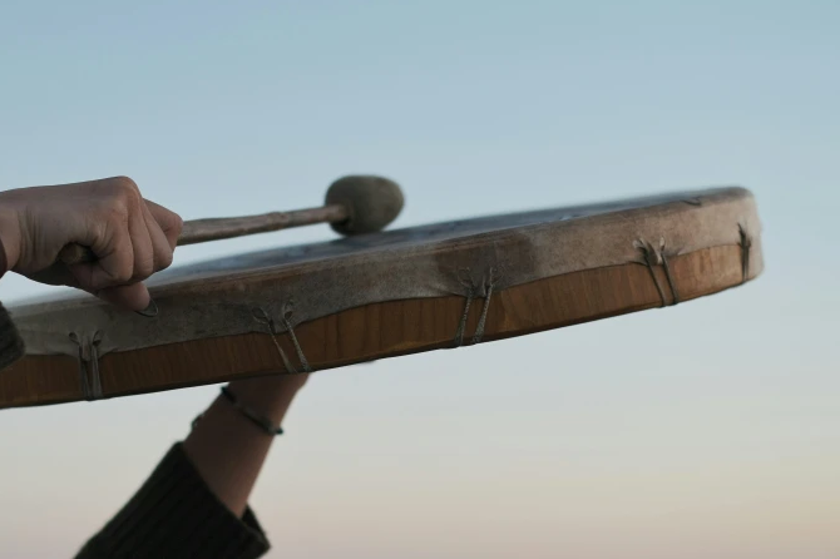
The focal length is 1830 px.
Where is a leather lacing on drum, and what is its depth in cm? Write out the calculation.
Location: (469, 300)
Edges: (467, 345), (492, 267)
Size in the image = √((492 - 467)² + (345 - 267)²) = 82 px
True size ≈ 3.9 cm
Depth = focal length × true size / size in the image = 1830 × 3.9 / 82 = 87.0 cm
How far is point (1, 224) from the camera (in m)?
0.76
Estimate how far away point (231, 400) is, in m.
1.09
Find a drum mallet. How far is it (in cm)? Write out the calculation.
Location: (336, 211)
Edges: (58, 256), (404, 196)
Size in the image = √((404 - 58)² + (256 - 196)²) = 351 px
True size ≈ 22.2 cm
Depth = focal length × true size / size in the image = 1830 × 22.2 / 351 = 115.7 cm
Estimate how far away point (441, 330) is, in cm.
86.1
